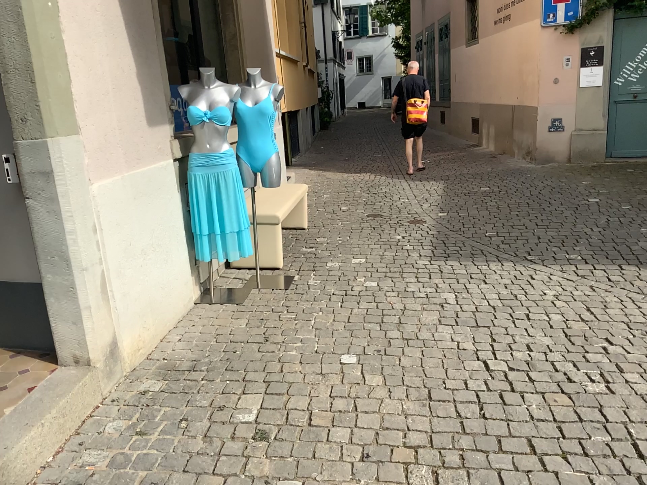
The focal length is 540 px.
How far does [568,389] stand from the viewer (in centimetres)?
258

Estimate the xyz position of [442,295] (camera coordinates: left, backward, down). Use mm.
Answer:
(-872, -3777, 371)

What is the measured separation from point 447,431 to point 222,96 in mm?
2484

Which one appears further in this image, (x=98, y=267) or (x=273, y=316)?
(x=273, y=316)

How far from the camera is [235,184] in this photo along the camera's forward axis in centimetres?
359

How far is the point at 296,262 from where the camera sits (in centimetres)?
461

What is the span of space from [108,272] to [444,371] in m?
1.78

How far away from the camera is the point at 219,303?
12.2 ft

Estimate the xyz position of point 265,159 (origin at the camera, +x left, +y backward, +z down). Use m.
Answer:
(0.37, -3.82, -0.59)

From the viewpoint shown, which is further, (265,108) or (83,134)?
(265,108)

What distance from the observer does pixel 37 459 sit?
2.07m

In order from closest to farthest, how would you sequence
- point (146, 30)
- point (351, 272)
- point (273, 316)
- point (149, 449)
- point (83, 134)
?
point (149, 449) → point (83, 134) → point (146, 30) → point (273, 316) → point (351, 272)

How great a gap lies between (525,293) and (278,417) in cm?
218

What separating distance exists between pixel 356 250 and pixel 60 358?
2.80m

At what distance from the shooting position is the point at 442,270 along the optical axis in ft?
14.1

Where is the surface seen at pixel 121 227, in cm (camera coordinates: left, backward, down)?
(103, -283, -8)

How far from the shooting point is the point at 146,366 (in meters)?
2.91

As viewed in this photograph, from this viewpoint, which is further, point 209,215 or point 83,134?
point 209,215

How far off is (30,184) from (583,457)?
2.60 meters

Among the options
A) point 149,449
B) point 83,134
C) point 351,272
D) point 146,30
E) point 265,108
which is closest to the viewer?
point 149,449

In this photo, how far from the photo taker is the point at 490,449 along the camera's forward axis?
2172 mm

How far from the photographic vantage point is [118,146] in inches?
112

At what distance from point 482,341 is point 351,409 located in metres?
1.02
